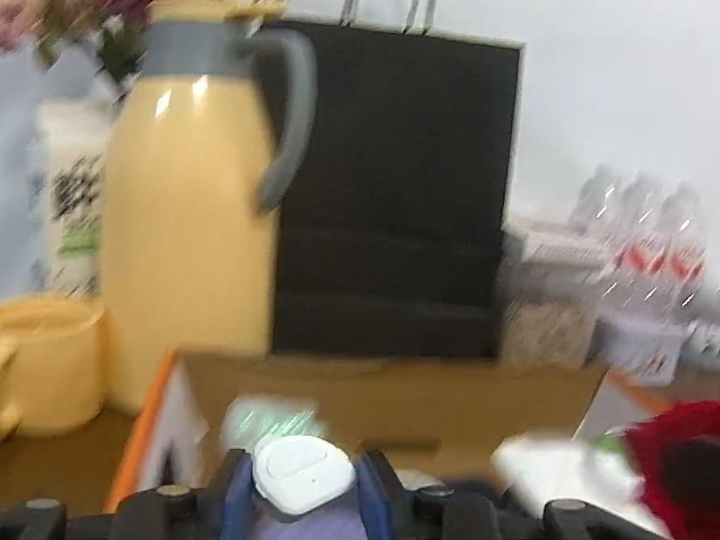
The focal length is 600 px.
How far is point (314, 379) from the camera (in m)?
0.41
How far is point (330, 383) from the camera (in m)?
0.41
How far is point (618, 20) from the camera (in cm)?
60.5
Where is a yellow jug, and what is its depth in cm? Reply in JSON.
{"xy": [197, 180], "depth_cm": 40.2}
